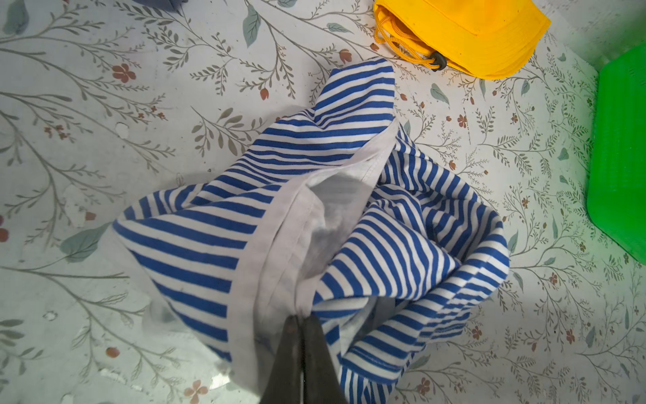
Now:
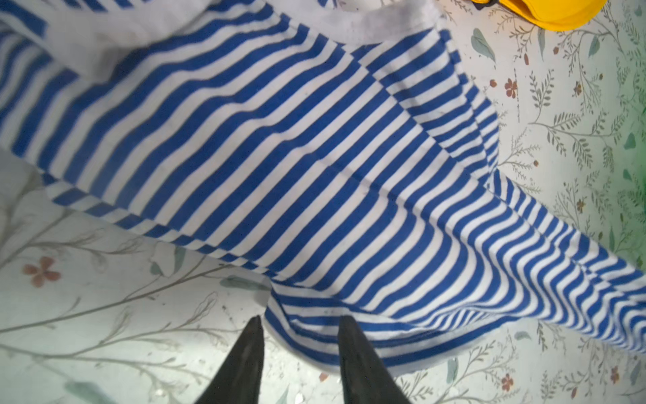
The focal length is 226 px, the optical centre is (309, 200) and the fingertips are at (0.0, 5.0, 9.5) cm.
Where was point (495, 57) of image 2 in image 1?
[448, 101]
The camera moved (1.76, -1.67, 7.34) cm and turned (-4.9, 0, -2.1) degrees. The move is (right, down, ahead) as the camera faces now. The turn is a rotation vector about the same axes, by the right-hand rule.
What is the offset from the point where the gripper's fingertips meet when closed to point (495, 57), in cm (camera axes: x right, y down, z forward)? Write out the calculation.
In image 1: (448, 101)
Lens distortion: small
Corrected for the turn = (448, 101) rotated by (4.9, 0, 2.1) degrees = (458, 83)
Shift in x = 458 − 495 = -37 px
Pixels from centre = 458 − 309 = 149 px
Depth = (focal length × move right − pixels from centre × move ahead) ÷ shift = (226 × 1.76 − 149 × 7.34) ÷ (-37) = (397.76 − 1093.66) ÷ (-37) = -695.9 ÷ (-37) = 18.8 cm
Right of the camera ≈ 15.6 cm
Down from the camera ≈ -11.1 cm
Offset = (right, down, depth) − fingertips = (15.6, -11.1, 18.8) − (0.0, 5.0, 9.5) = (15.6, -16.1, 9.3) cm
Between the fingers? no
